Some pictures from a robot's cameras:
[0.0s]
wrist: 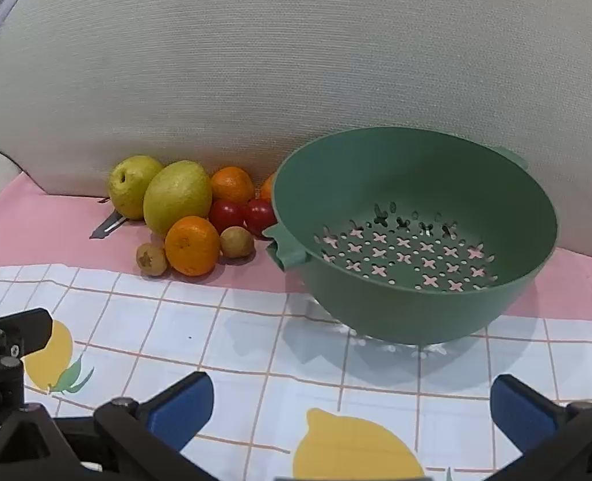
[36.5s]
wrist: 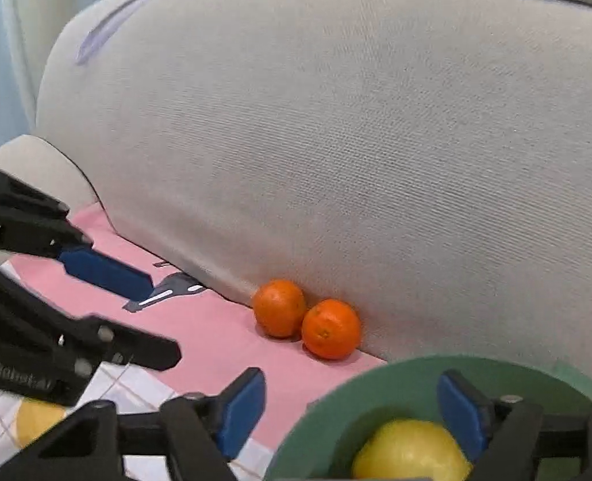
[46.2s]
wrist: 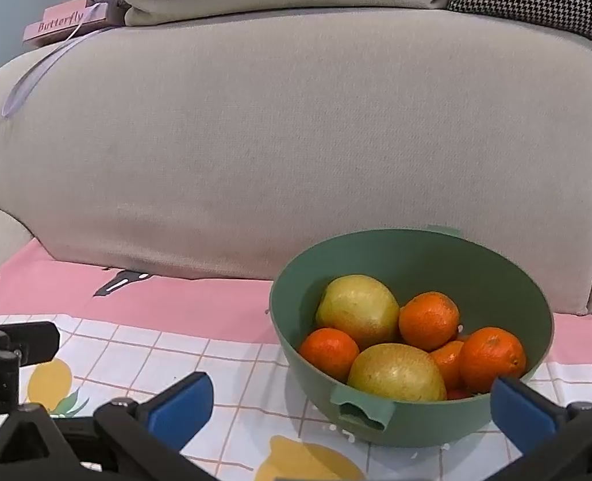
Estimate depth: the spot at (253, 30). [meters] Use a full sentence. The distance from the camera to the spot at (253, 30) is 0.414 m.
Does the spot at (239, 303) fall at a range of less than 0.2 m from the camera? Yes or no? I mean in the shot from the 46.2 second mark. no
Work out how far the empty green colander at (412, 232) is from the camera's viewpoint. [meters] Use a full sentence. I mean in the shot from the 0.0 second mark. Relative to the camera, the empty green colander at (412, 232) sits at a depth of 0.337 m.
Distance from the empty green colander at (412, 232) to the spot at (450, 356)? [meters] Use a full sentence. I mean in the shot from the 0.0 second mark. The 3D distance between the spot at (450, 356) and the empty green colander at (412, 232) comes to 0.116 m.
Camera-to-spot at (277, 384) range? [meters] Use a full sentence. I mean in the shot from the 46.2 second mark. The depth of the spot at (277, 384) is 0.299 m.
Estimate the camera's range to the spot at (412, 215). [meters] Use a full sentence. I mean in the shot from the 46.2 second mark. The depth of the spot at (412, 215) is 0.399 m.
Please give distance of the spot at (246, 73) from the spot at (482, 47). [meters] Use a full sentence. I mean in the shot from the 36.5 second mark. Between the spot at (246, 73) and the spot at (482, 47), the distance is 0.173 m.
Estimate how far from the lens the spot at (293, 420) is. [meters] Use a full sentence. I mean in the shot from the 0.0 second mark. The camera sees the spot at (293, 420) at a depth of 0.231 m.
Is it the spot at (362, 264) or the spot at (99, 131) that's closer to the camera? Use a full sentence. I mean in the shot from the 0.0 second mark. Depth-wise, of the spot at (362, 264) and the spot at (99, 131), the nearer is the spot at (362, 264).
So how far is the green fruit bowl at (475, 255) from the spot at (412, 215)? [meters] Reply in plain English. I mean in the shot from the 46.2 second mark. Straight-line distance, the green fruit bowl at (475, 255) to the spot at (412, 215): 0.092 m.
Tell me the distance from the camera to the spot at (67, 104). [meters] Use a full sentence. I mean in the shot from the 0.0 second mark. The scene depth at the spot at (67, 104) is 0.399 m.
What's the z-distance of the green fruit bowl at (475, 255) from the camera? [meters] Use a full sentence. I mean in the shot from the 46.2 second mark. In camera coordinates, the green fruit bowl at (475, 255) has a depth of 0.319 m.
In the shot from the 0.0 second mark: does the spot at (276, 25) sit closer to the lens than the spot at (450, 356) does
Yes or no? no
